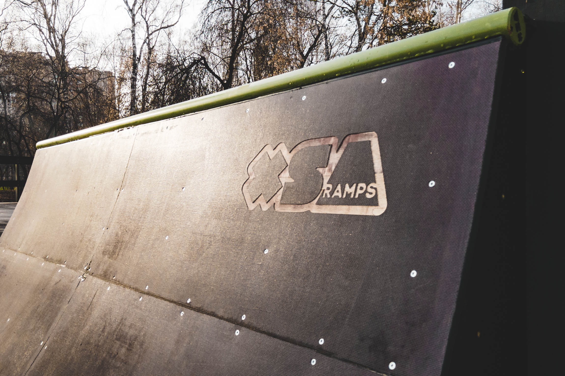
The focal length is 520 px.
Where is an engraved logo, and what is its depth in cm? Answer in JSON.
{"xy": [325, 175], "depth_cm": 136.9}
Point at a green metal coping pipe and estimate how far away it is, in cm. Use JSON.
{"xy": [328, 69], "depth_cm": 149.1}
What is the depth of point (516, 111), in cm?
124.1
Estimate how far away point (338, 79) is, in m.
1.459
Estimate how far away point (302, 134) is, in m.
1.480
